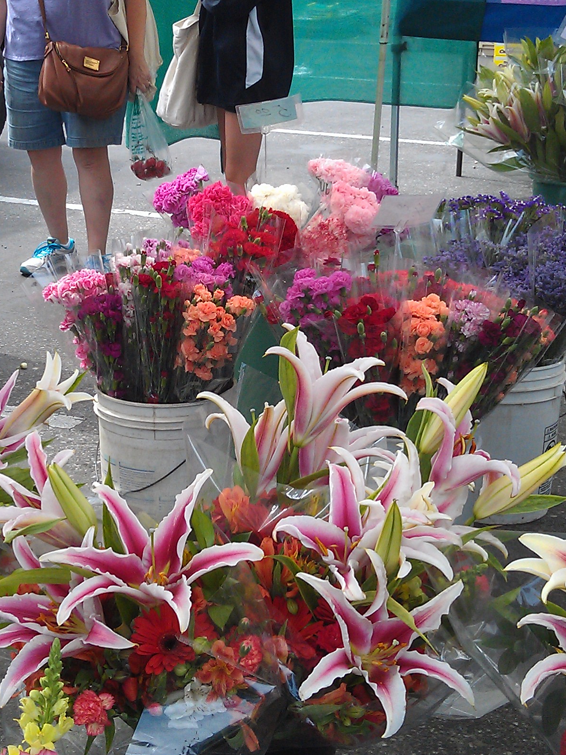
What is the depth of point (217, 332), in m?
3.234
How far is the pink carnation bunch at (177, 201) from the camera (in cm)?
378.7
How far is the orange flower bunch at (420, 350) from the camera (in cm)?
296.5
